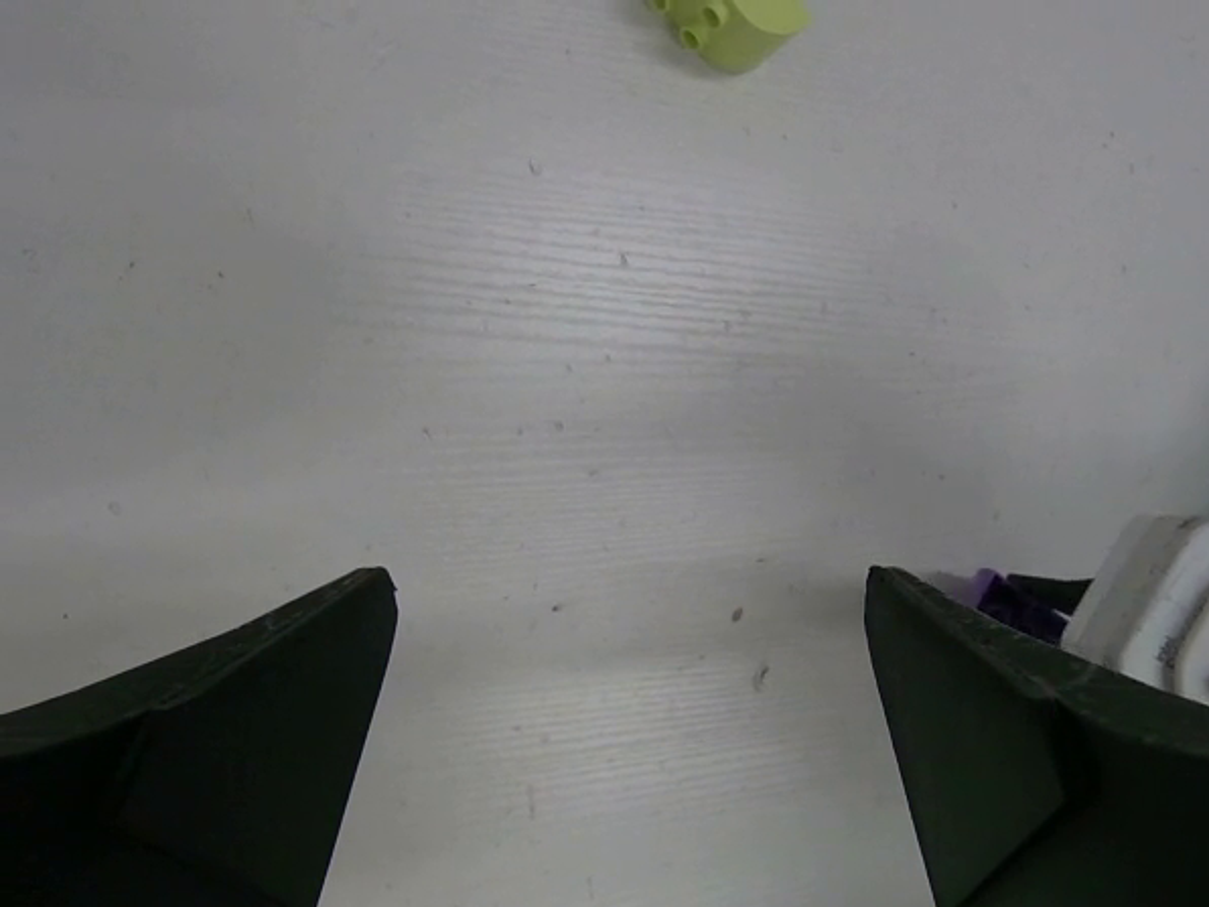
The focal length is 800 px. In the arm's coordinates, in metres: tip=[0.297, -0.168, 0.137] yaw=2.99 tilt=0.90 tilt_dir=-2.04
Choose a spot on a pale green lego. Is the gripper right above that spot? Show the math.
Pale green lego: pixel (733, 35)
Spot straight below the gripper: (502, 531)
Offset right in the picture ≈ 0.073 m
Offset up in the picture ≈ 0.162 m
Picture right, in the arm's axes = (cos(yaw), sin(yaw)) = (cos(2.99), sin(2.99)) = (-0.989, 0.151)
Picture up, in the arm's axes = (-sin(yaw), cos(yaw)) = (-0.151, -0.989)
Move = offset right × picture right + offset up × picture up = 0.073 × (-0.989, 0.151) + 0.162 × (-0.151, -0.989) = (-0.097, -0.149) m
Goal = tip + move = (0.297, -0.168) + (-0.097, -0.149) = (0.200, -0.317) m
Distance to move = √((-0.097)² + (-0.149)²) = 0.178 m
Lined up (within 0.02 m)? 0.178 ≥ 0.02, so no
